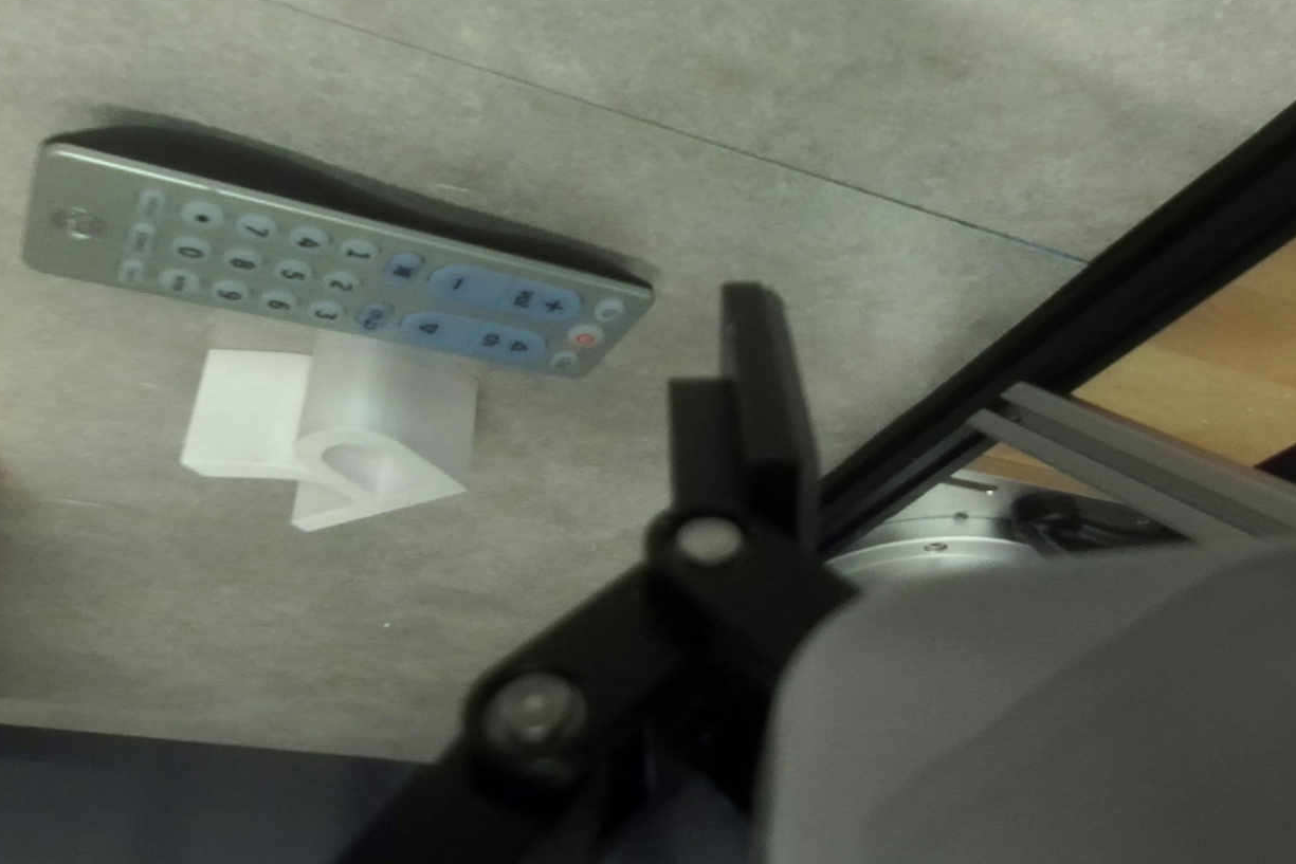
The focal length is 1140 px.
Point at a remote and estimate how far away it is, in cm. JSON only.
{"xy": [185, 215], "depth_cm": 26.5}
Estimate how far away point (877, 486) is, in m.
0.417
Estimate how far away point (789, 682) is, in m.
0.084
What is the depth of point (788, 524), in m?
0.116
